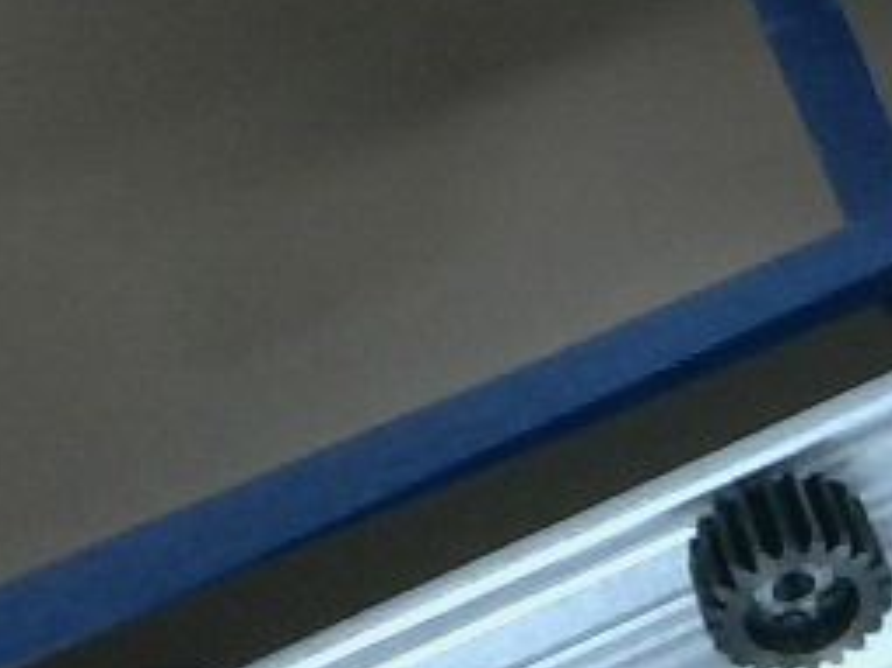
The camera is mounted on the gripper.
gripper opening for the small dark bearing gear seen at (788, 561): 0.9 inches
